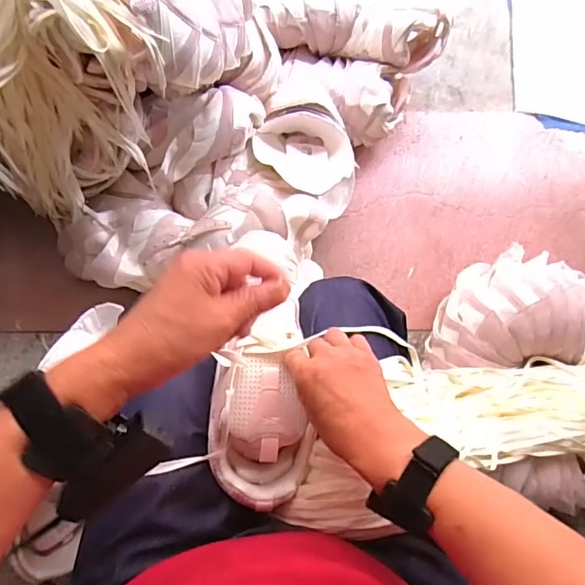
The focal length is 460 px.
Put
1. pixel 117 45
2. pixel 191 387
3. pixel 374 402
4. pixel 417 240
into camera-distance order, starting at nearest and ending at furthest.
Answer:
pixel 374 402 → pixel 191 387 → pixel 117 45 → pixel 417 240

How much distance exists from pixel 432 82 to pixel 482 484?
1040 mm

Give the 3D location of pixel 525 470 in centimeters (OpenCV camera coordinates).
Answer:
(37.1, 28.2, 73.8)

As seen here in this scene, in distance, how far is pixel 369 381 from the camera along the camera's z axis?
36.0cm

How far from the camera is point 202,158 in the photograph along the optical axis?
0.786m

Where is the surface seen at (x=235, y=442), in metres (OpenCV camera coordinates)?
(-0.056, 0.149, 0.460)

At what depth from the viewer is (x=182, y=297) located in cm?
26.8

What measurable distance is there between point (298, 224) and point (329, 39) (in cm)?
43.4

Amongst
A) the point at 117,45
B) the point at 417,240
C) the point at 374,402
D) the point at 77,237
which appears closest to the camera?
the point at 374,402

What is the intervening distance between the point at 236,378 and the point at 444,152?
81.0 cm

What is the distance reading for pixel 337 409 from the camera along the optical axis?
0.347 m

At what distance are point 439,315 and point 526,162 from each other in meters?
0.441

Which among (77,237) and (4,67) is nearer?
(4,67)

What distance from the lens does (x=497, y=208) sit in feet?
3.252

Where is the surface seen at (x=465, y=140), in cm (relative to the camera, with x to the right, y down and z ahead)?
(38.7, -33.8, 102.7)

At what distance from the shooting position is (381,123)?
0.901 meters

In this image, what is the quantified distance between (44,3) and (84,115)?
161mm

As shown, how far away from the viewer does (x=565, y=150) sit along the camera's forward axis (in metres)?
1.053

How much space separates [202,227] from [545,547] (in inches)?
23.54

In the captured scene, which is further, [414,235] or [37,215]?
[414,235]

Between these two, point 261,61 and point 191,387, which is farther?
point 261,61

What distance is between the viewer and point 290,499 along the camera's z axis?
1.388 feet

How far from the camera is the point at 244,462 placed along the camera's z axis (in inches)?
17.79
